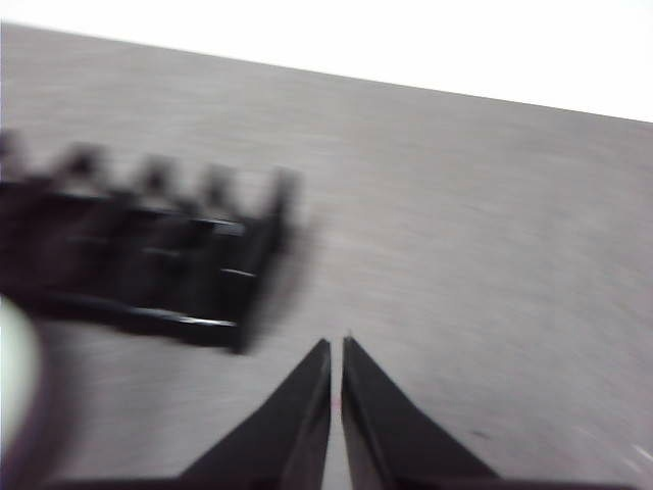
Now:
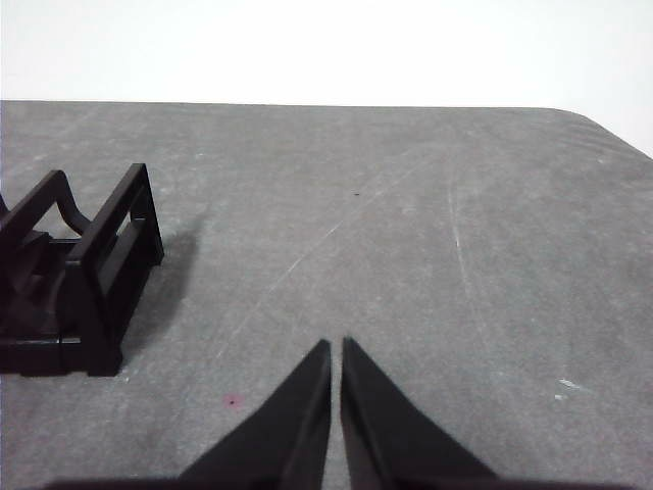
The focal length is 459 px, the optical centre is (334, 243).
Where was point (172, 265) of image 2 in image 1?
[297, 257]
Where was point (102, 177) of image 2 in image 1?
[245, 149]
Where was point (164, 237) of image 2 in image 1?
[293, 227]
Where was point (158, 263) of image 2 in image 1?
[286, 254]
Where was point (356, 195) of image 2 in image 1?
[469, 206]
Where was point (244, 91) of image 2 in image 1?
[378, 68]
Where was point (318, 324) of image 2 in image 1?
[418, 341]
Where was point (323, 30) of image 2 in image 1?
[471, 17]
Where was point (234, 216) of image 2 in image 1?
[354, 213]
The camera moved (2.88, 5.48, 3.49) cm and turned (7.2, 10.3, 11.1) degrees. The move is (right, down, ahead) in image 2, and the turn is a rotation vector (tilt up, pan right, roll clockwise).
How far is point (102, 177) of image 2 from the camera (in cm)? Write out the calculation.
Same point in image 1: (245, 149)
Lens distortion: small
Without the rotation = (245, 149) rotated by (-7.2, -10.3, -11.1) degrees = (146, 232)
Parallax in y = 232 - 177 = 55 px
Pixels from centre = 232 - 243 = -11 px
Depth = (focal length * move down - pixels from centre * move ahead) / parallax = (459 * 5.48 - (-11) * 3.49) / 55 = (2515.32 - (-38.39)) / 55 = 2553.71 / 55 = 46.4 cm
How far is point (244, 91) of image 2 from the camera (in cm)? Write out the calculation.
Same point in image 1: (378, 68)
Lens distortion: small
Without the rotation = (378, 68) rotated by (-7.2, -10.3, -11.1) degrees = (268, 133)
Parallax in y = 133 - 91 = 42 px
Pixels from centre = 133 - 243 = -110 px
Depth = (focal length * move down - pixels from centre * move ahead) / parallax = (459 * 5.48 - (-110) * 3.49) / 42 = (2515.32 - (-383.9)) / 42 = 2899.22 / 42 = 69.0 cm
